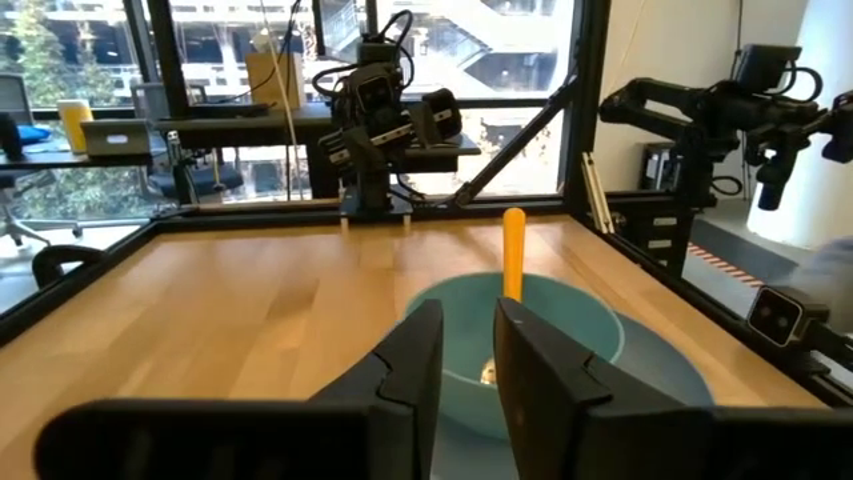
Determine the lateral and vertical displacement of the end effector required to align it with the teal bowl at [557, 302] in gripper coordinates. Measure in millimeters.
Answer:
right 94 millimeters, down 111 millimeters
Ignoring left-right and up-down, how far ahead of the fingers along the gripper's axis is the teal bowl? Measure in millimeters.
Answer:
223 millimeters
